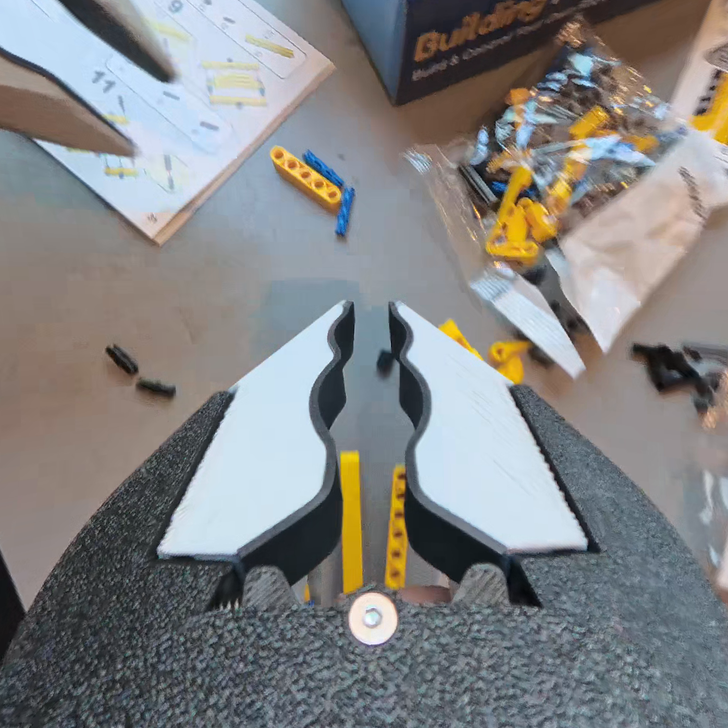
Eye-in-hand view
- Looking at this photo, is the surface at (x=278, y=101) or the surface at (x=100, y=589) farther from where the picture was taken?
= surface at (x=278, y=101)
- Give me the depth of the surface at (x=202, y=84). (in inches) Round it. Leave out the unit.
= 8
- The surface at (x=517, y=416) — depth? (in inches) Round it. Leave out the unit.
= 3
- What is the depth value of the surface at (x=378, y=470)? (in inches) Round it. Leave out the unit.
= 7
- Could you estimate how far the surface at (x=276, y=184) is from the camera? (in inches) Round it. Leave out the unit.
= 8
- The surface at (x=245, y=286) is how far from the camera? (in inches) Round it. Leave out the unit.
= 8
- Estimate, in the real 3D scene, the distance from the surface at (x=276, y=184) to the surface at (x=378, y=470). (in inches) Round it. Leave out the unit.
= 6
